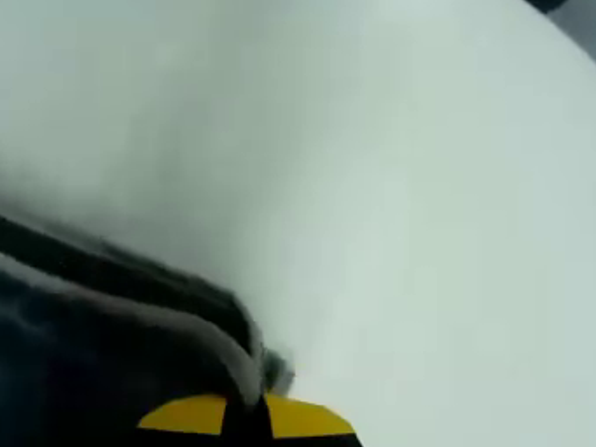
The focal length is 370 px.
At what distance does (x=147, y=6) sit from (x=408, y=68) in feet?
0.590

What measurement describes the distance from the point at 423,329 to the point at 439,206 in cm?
6.9

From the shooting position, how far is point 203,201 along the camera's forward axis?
0.181 meters

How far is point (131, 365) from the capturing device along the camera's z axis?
116 millimetres

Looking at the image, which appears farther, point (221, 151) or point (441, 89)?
point (441, 89)

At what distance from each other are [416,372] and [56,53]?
11.42 inches

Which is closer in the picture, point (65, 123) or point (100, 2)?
point (65, 123)

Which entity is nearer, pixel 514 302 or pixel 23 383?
pixel 23 383

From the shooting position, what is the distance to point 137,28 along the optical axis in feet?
0.651

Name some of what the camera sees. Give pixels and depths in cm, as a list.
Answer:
- white table [352,105]: 21.1 cm

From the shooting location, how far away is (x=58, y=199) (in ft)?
0.543

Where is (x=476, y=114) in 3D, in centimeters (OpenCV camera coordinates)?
(12.7, -7.4, 23.1)

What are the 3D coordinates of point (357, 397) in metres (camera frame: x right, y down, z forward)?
(0.033, 0.087, 0.173)

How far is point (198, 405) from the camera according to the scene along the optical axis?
92 mm

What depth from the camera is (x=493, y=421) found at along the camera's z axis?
0.184 m

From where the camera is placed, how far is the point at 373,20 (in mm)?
234

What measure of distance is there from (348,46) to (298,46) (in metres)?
0.035

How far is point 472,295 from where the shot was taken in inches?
7.81
